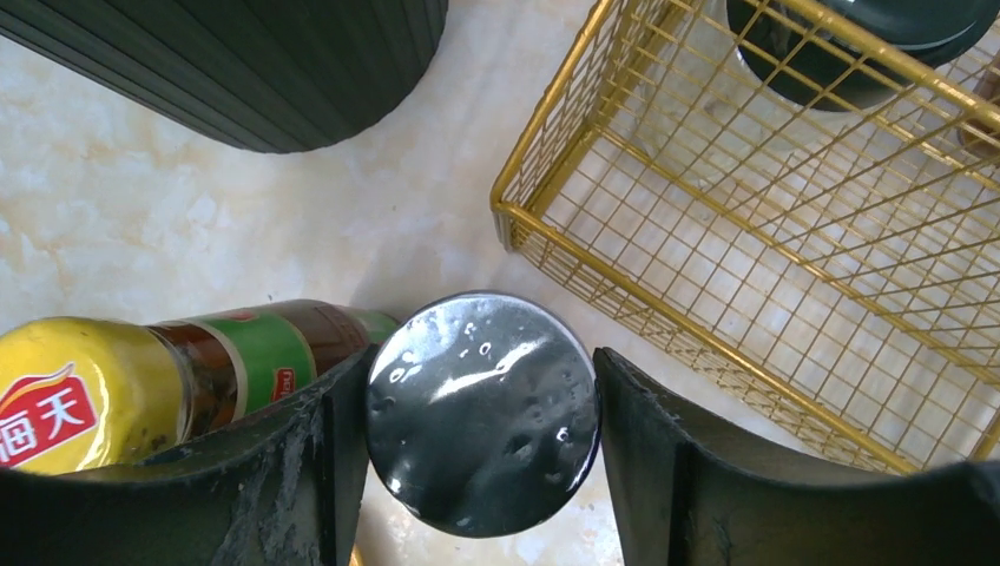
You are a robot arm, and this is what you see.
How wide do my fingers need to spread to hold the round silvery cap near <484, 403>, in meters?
Around 0.05 m across.

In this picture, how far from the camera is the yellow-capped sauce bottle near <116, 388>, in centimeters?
I'd say 8 cm.

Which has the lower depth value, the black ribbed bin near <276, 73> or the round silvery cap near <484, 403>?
That would be the round silvery cap.

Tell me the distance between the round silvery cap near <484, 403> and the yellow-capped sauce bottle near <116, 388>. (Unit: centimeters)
It comes to 7 cm.

